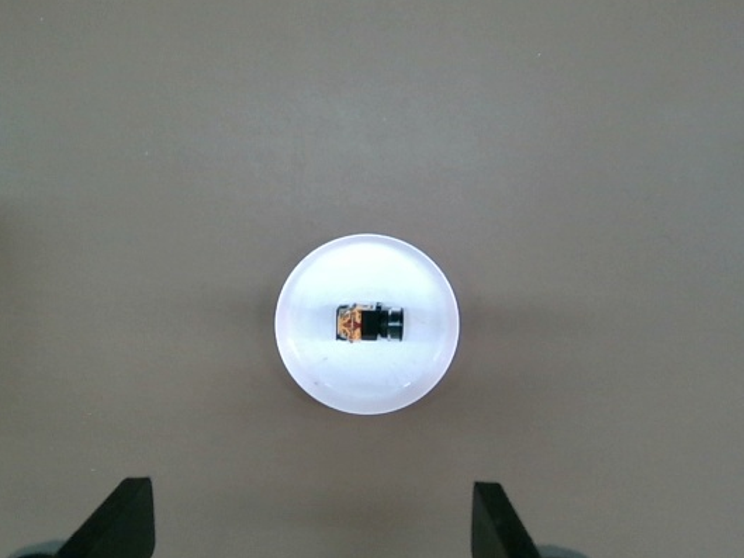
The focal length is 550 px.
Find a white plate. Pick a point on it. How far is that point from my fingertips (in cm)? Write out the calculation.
Where the fingertips would meet: pixel (317, 495), depth ~ 16.4 cm
White plate: pixel (360, 378), depth ~ 56.8 cm
Forward = object depth - fingertip depth = 56.8 - 16.4 = 40.4 cm
Right of the fingertips ~ 1.8 cm
Down from the fingertips ~ 2.5 cm
Total distance = sqrt(forward**2 + right**2 + down**2) = sqrt(40.4**2 + 1.8**2 + 2.5**2) = 40.5 cm
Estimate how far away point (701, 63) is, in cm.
51.7
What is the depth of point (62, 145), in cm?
54.6
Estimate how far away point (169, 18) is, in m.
0.525
